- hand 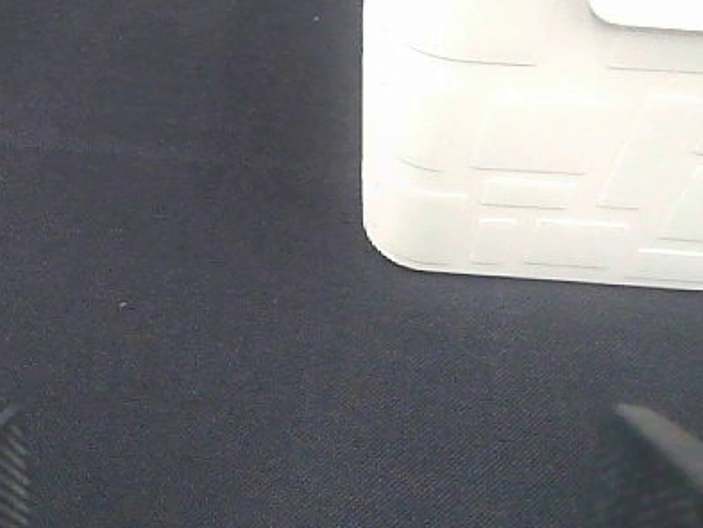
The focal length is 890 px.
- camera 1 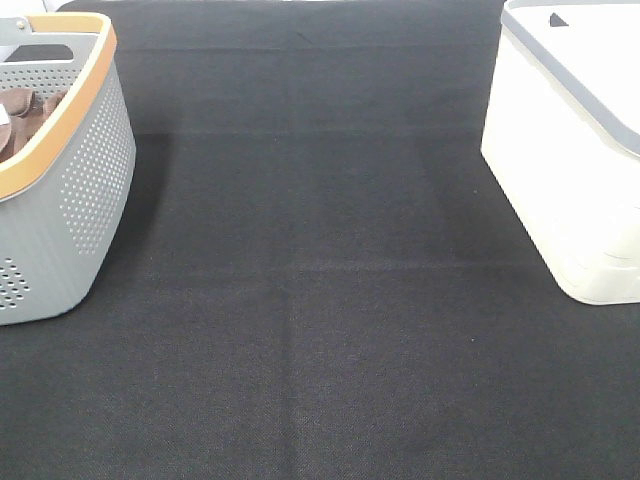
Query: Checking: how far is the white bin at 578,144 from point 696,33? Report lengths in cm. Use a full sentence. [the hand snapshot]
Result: The 3D distance between the white bin at 578,144 and point 696,33 comes to 6.3 centimeters.
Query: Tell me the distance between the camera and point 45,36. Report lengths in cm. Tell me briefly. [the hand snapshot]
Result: Looking through the camera, point 45,36 is about 52.7 centimeters away.
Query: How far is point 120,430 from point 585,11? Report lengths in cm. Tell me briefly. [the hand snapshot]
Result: The distance separating point 120,430 and point 585,11 is roughly 24.8 centimeters.
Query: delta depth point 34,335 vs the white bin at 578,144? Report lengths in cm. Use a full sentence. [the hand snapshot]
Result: The extra depth of point 34,335 over the white bin at 578,144 is 5.6 centimeters.
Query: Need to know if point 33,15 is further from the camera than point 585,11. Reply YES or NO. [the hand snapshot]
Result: YES
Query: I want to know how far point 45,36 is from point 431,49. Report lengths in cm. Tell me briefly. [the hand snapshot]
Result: Straight-line distance, point 45,36 to point 431,49: 30.6 centimeters.
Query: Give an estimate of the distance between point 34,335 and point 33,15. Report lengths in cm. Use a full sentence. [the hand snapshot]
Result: Measured in 3D, the distance from point 34,335 to point 33,15 is 23.4 centimeters.
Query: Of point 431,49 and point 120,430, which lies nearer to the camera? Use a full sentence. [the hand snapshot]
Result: When point 431,49 and point 120,430 are compared by distance to the camera, the closer is point 431,49.
